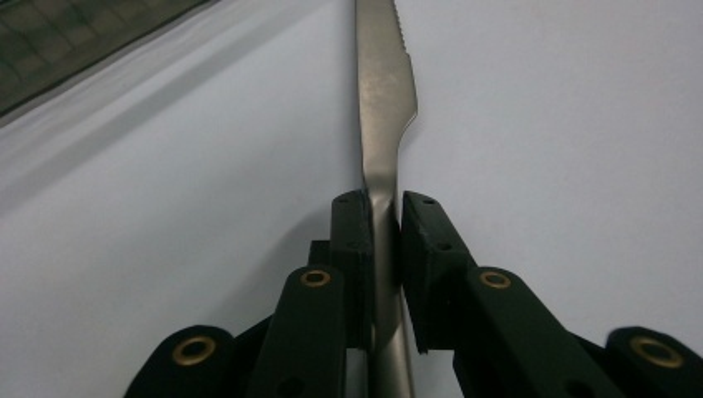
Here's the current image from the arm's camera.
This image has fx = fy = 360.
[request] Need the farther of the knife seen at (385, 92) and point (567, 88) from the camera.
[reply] Point (567, 88) is deeper.
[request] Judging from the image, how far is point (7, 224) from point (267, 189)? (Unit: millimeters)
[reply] Just about 82 mm.
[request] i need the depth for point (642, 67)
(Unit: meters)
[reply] 0.145 m.
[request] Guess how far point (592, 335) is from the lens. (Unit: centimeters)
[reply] Depth: 10.8 cm.
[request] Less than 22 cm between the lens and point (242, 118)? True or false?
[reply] True
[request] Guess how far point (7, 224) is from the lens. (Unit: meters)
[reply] Estimated at 0.114 m.
